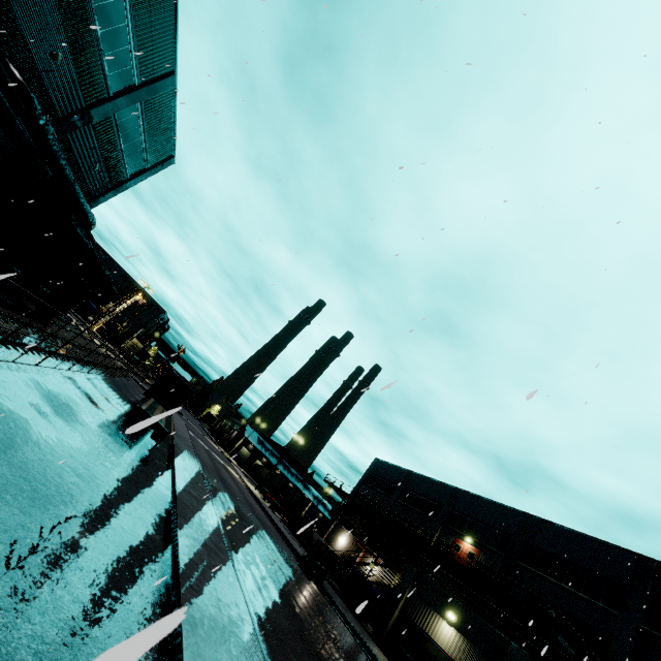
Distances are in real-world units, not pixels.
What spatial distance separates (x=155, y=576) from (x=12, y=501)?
11.6ft

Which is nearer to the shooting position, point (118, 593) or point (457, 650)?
point (118, 593)

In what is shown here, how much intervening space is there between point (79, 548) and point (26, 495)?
1451mm

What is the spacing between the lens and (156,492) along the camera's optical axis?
12922mm

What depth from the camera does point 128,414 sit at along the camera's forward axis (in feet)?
66.5

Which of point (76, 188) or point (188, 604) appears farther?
point (76, 188)

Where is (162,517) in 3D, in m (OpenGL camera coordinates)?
(-5.65, -6.31, -11.12)

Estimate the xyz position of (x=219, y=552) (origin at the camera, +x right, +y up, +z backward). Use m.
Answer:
(-3.71, -7.41, -11.05)

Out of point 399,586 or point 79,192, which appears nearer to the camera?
point 79,192

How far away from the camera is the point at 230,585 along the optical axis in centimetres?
936

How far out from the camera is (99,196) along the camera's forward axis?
23.9 metres

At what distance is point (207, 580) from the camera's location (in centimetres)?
830

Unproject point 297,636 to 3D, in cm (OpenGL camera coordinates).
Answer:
(-111, -1042, -1125)

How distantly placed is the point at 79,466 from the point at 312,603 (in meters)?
14.7

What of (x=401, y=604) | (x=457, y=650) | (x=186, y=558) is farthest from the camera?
(x=401, y=604)

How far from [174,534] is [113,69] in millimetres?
21395

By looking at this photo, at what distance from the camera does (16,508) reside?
5.80 metres

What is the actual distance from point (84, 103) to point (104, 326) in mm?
72977

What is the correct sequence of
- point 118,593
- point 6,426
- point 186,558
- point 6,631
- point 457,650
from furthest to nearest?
point 457,650 > point 186,558 > point 6,426 > point 118,593 > point 6,631

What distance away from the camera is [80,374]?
1803 cm

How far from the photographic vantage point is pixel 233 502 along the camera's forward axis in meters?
25.1

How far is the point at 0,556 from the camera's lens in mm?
4734

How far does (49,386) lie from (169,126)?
20090 mm
